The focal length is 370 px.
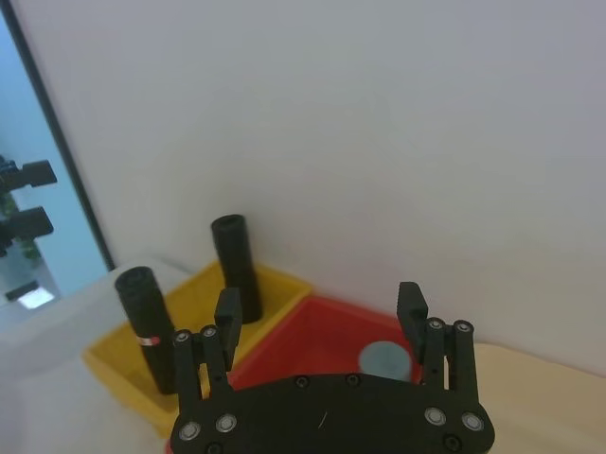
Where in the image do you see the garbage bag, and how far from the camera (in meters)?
(143, 323), 0.403 meters

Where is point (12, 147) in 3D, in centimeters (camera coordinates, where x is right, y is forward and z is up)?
(-86.5, 109.1, 23.8)

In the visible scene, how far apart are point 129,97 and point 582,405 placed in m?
0.690

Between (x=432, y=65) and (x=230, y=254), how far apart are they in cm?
31.8

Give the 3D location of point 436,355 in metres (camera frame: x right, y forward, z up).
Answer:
(0.049, 0.139, -0.048)

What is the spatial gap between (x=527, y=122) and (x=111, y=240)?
0.871m

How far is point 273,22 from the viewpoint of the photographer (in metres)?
0.376

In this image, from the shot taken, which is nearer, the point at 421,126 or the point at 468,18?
the point at 468,18

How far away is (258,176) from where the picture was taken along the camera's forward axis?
0.488 m

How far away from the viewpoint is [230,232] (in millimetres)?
472

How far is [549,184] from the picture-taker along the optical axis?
288mm

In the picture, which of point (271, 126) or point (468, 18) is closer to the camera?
point (468, 18)

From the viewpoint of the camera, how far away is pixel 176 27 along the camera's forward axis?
1.502ft

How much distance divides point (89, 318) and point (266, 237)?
1.046 ft

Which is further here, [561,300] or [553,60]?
[561,300]

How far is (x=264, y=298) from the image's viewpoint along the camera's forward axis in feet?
1.817

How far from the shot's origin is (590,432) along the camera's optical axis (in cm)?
33.6

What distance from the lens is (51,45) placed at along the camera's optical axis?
2.166 feet
